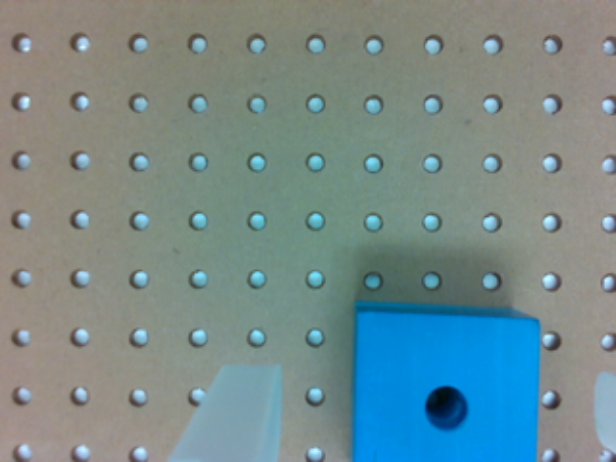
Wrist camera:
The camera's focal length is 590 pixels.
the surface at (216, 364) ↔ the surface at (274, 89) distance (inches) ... 5
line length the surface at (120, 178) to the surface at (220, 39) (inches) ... 3
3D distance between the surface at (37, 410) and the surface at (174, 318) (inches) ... 3
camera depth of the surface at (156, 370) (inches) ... 10
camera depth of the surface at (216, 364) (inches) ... 10
